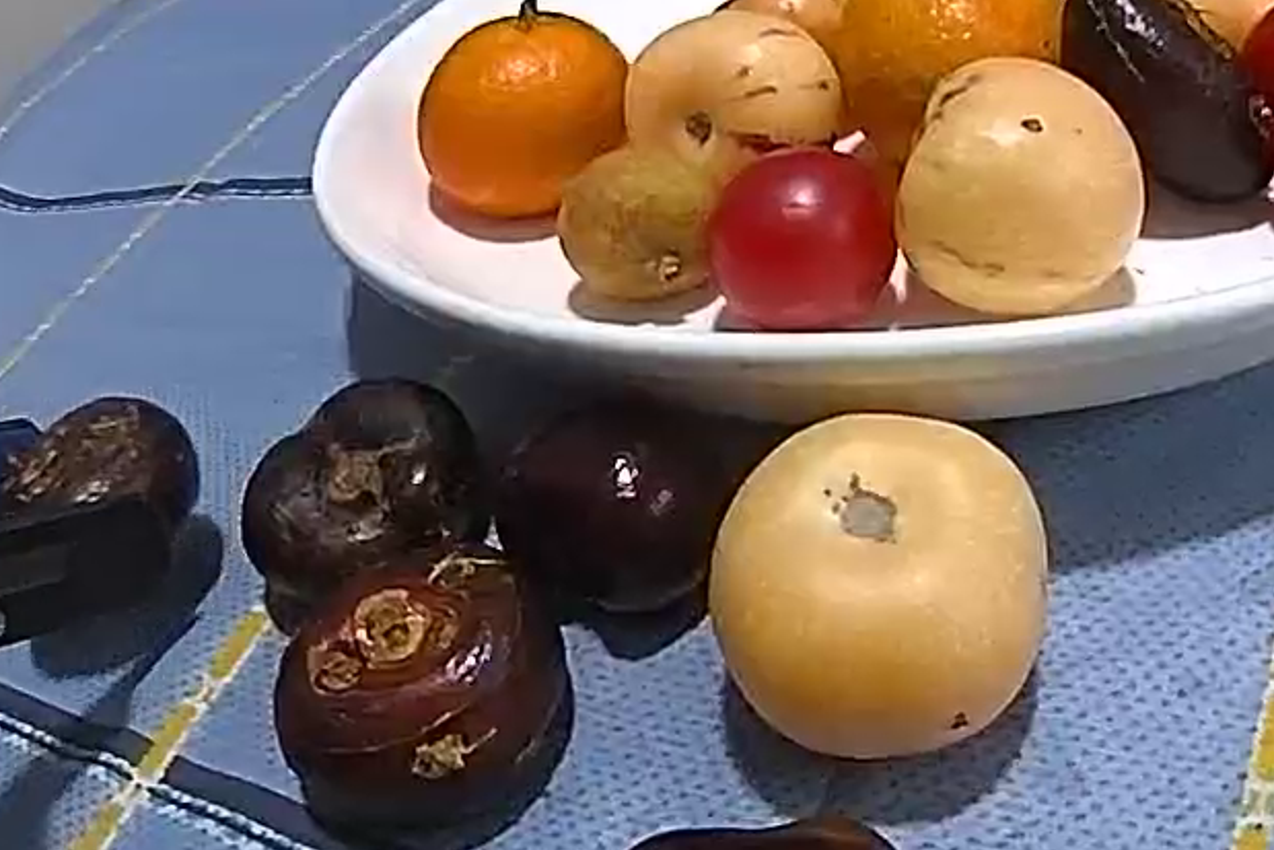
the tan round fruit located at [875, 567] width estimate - 4.0cm
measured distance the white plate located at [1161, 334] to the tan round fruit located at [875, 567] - 4.7cm
